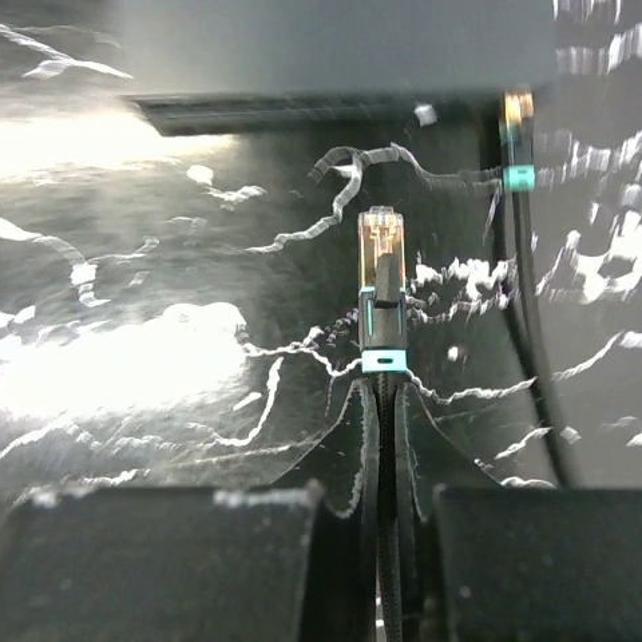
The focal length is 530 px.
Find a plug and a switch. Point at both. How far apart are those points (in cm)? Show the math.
Plug: pixel (380, 248), depth: about 13.9 cm
Switch: pixel (336, 47), depth: about 18.4 cm
Difference in the image plane: about 8.0 cm
Depth difference = 18.4 - 13.9 = 4.5 cm
Total distance = sqrt(difference in the image plane^2 + depth difference^2) = sqrt(8.0^2 + 4.5^2) = 9.2 cm
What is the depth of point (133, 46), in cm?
17.0
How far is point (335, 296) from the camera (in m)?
0.216
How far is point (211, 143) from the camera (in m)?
0.201
